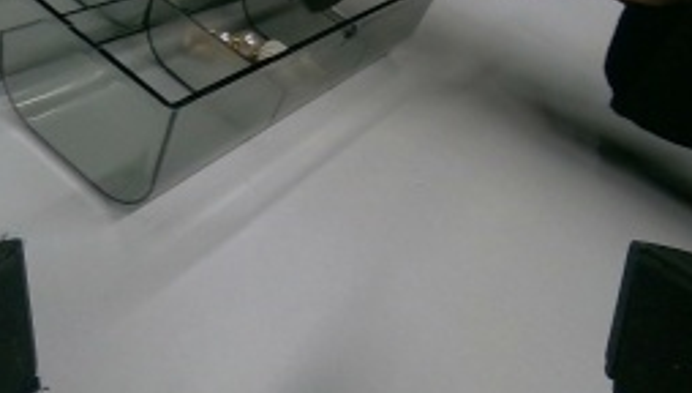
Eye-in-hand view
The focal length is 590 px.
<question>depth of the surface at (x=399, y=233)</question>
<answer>It's roughly 21.5 centimetres from the lens.</answer>
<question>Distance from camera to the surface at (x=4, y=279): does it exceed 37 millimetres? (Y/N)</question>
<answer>Y</answer>
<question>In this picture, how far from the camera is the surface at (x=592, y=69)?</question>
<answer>The camera is 40.5 centimetres from the surface at (x=592, y=69).</answer>
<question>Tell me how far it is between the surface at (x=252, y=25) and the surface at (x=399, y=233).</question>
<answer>About 11.6 centimetres.</answer>
